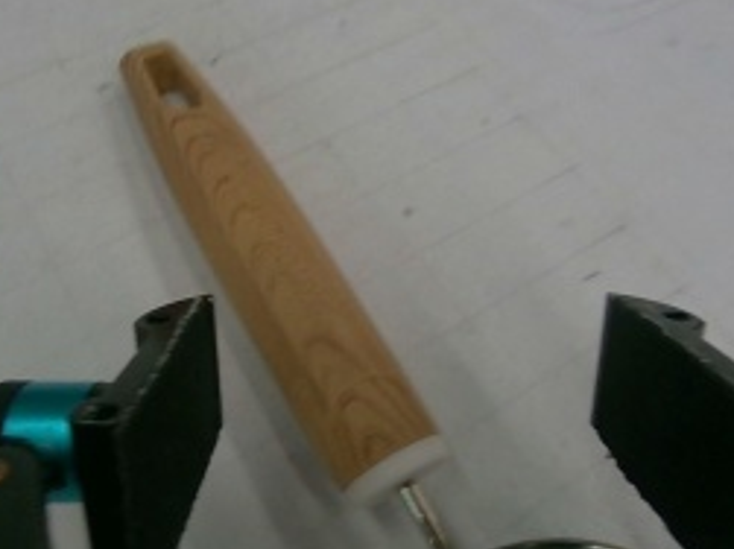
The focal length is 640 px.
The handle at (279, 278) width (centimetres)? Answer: 2 centimeters.
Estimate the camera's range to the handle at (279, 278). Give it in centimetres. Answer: 12 centimeters.
